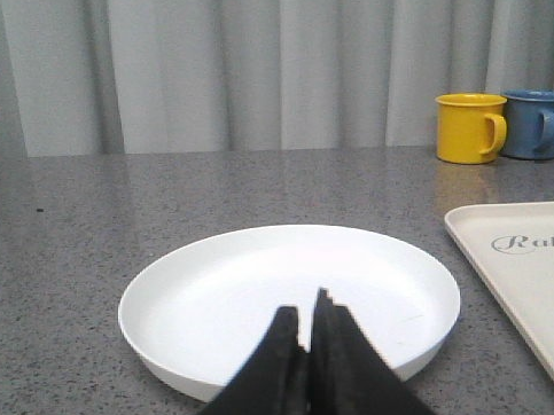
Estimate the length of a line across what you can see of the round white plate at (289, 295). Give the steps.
Physical size: about 18.1 cm
Edges: (120, 326), (459, 289)
Apparent size = sqrt((459 - 120)^2 + (326 - 289)^2) = 341 px
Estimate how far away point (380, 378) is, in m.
0.087
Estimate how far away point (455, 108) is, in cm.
63.4
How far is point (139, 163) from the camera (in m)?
0.684
